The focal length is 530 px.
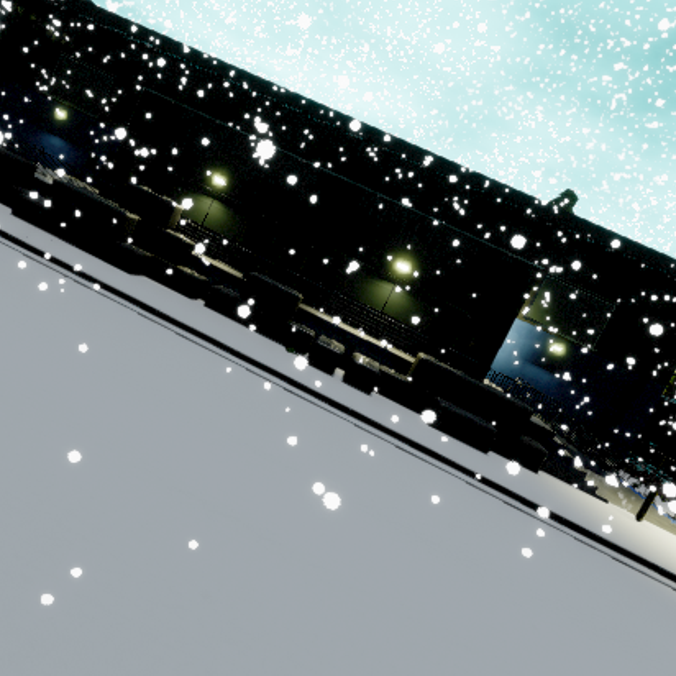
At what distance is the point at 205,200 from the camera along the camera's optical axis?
20.5m

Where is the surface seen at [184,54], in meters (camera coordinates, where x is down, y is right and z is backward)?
(-15.46, -8.43, -26.83)

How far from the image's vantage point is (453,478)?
13859 mm

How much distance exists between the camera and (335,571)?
693cm

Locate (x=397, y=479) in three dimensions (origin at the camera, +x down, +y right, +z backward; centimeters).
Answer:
(296, 119, -1158)

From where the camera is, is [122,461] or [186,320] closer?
[122,461]

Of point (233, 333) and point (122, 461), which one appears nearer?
point (122, 461)

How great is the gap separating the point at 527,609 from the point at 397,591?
2.75 meters

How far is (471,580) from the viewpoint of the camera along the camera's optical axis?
8.77 meters

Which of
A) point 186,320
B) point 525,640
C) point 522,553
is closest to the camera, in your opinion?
point 525,640

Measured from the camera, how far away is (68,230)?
1707cm

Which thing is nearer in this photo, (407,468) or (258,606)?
(258,606)

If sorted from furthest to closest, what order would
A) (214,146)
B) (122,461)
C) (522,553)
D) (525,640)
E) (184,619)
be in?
(214,146) > (522,553) > (525,640) > (122,461) > (184,619)

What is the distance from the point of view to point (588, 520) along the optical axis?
15.4 meters

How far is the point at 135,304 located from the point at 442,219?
18317 mm

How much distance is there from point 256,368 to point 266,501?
22.5ft

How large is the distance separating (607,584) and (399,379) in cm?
802

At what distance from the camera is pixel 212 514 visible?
667 centimetres

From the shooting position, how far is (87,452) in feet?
21.4

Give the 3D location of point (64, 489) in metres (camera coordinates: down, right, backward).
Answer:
(1.65, -3.02, -5.60)

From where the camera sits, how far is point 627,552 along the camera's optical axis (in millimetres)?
14410

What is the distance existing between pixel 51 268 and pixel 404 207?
41.1ft

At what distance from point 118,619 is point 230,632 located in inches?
42.1
